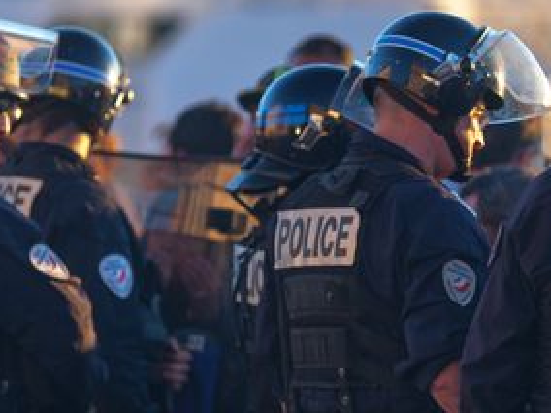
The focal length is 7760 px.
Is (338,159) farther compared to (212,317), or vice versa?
(212,317)

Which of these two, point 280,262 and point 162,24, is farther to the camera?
point 162,24

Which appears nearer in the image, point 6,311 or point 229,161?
point 6,311

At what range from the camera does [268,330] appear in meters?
19.9

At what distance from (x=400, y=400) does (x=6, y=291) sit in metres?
1.73

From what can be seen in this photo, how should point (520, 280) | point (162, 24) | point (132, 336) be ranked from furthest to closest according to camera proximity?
1. point (162, 24)
2. point (132, 336)
3. point (520, 280)

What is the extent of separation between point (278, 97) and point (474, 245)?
274 centimetres

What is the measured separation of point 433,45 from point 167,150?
30.7 ft

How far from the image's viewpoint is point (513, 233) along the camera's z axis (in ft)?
59.7

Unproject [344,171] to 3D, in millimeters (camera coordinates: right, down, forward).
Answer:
(168, -85, 18969)

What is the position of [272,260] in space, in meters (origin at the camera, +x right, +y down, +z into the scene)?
(-0.01, 0.14, 19.50)

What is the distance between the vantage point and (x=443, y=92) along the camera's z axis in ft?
62.6

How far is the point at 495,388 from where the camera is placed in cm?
1802

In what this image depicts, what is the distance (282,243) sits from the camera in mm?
19267

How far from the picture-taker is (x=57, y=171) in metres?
22.8

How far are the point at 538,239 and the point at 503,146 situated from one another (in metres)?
6.43

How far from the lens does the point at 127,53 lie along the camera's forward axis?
7698 centimetres

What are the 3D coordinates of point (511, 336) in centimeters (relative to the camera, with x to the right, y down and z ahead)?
(55, 30, 1802)

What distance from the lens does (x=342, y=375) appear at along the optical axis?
61.9 ft

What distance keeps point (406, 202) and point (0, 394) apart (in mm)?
1933

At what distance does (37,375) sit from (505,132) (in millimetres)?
4232

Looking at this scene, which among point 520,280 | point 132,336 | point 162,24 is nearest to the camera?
point 520,280

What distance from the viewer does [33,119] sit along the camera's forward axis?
2312 centimetres
